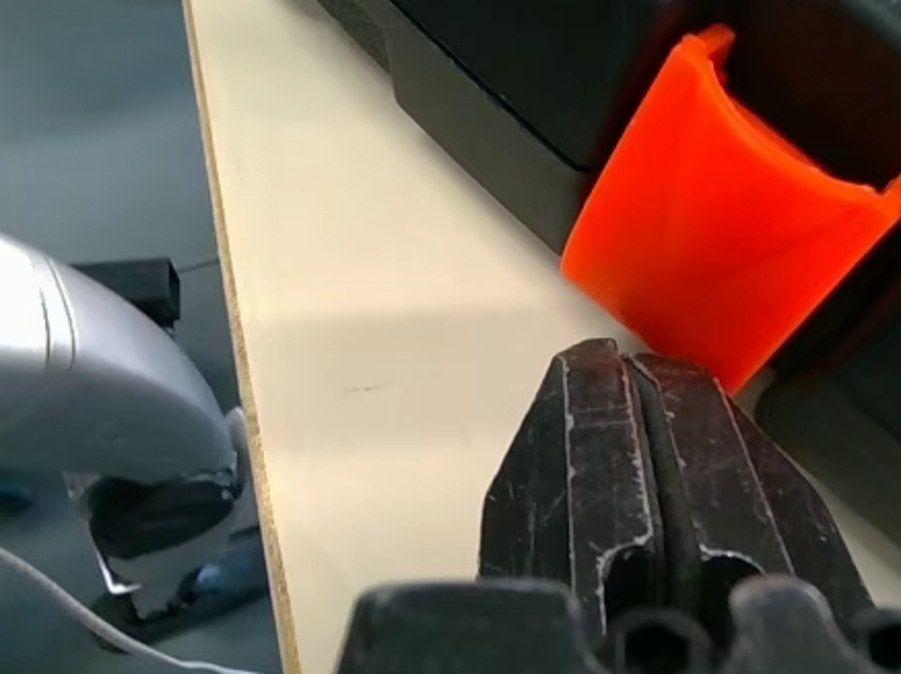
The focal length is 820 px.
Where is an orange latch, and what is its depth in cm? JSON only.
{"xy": [714, 238], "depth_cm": 7.9}
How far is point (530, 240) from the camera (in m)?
0.132
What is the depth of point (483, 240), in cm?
13.0
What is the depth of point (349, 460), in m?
0.111
